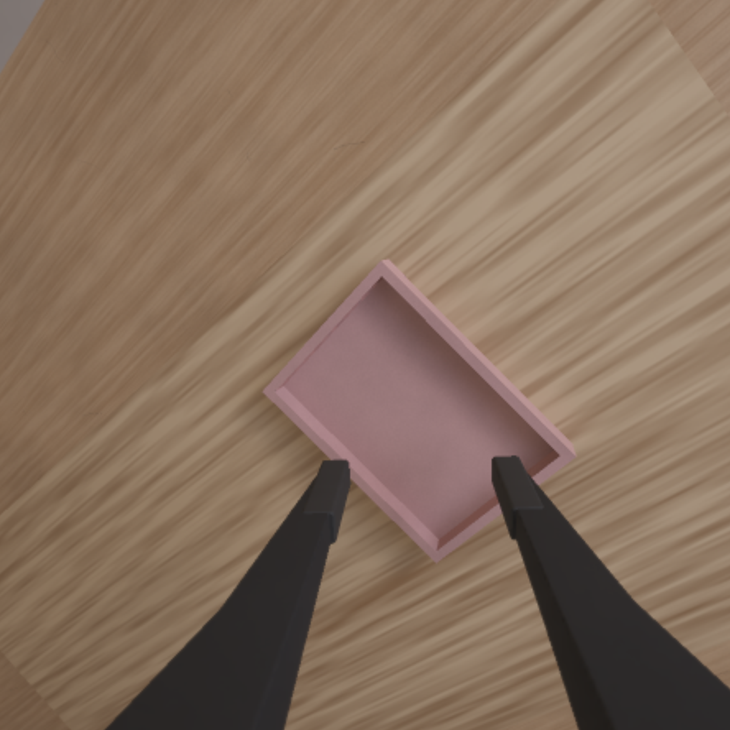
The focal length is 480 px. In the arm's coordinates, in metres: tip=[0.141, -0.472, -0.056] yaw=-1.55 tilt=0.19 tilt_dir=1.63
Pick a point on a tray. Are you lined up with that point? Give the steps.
Tray: pixel (415, 411)
Going straight down, the gripper lands at: (438, 423)
Offset right in the image ~ -0.009 m
Offset up in the image ~ 0.005 m
Image right, in the arm's axes = (cos(yaw), sin(yaw)) = (cos(-1.55), sin(-1.55)) = (0.021, -1.000)
Image up, in the arm's axes = (-sin(yaw), cos(yaw)) = (1.000, 0.021)
Move = offset right * image right + offset up * image up = -0.009 * (0.021, -1.000) + 0.005 * (1.000, 0.021) = (0.005, 0.009) m
Target = tip + move = (0.141, -0.472) + (0.005, 0.009) = (0.146, -0.463) m
Length of the move = sqrt(0.005**2 + 0.009**2) = 0.010 m
Lined up (within 0.02 m)? 0.010 < 0.02, so yes
